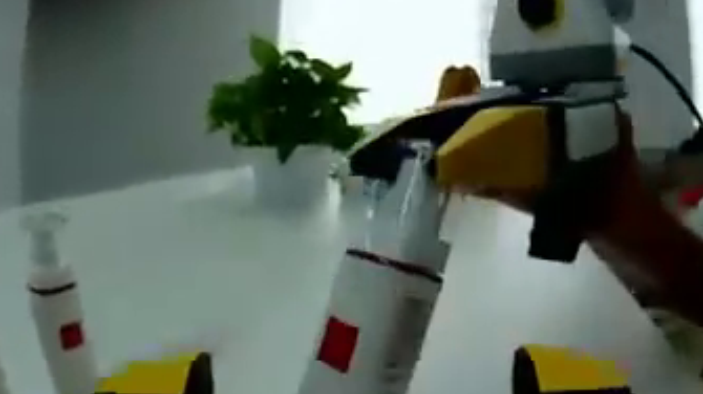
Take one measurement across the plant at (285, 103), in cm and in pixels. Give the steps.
Actual size ≈ 35.1 cm
Edges: (219, 83), (357, 125)
Apparent size = √((357 − 219)² + (125 − 83)²) = 144 px
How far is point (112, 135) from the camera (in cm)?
295.2
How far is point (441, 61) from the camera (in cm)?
243.1
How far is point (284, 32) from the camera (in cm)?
259.0
